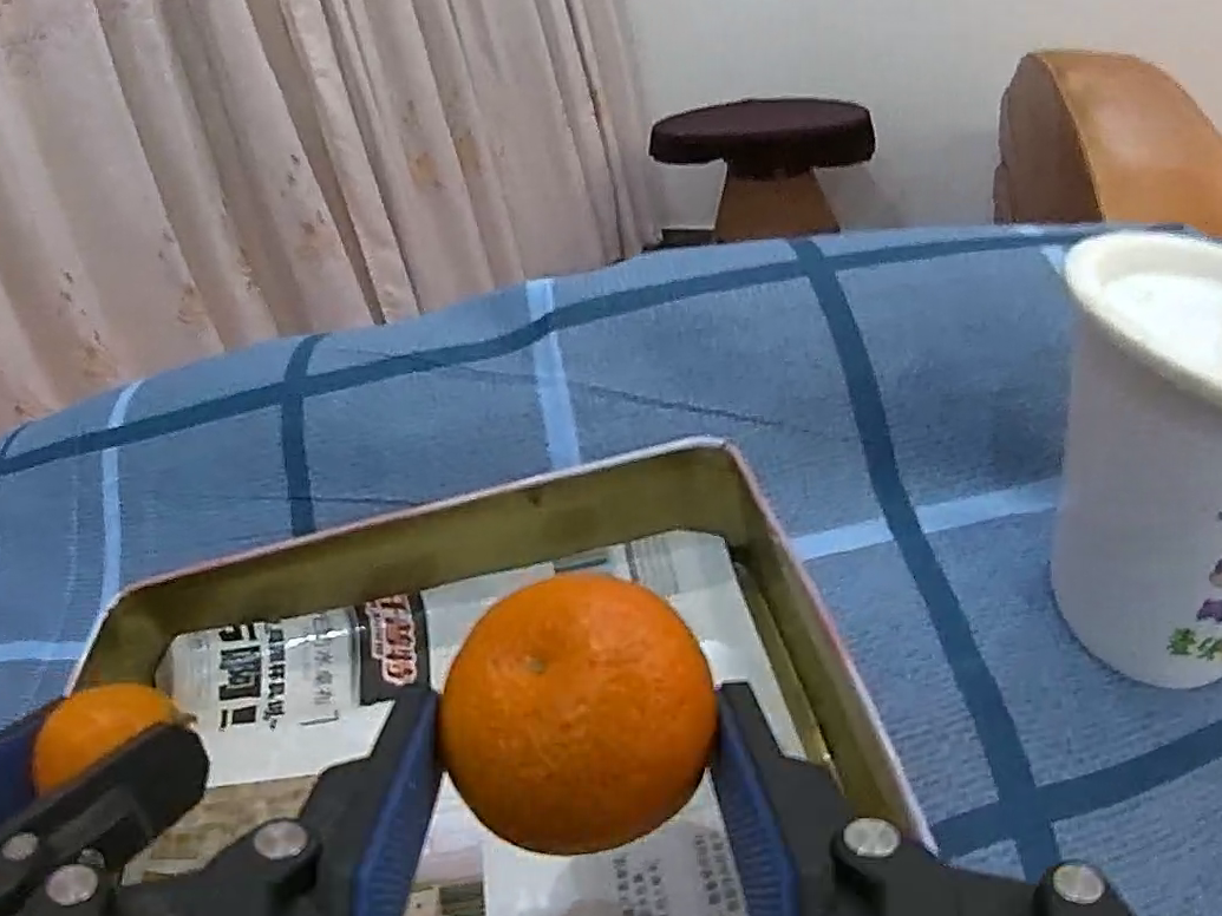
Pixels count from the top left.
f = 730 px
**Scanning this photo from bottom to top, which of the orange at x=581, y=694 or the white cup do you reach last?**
the white cup

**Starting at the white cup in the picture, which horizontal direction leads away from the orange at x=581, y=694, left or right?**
right

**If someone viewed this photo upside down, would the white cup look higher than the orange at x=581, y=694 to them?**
no

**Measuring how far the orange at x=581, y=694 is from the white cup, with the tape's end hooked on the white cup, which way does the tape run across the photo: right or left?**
left

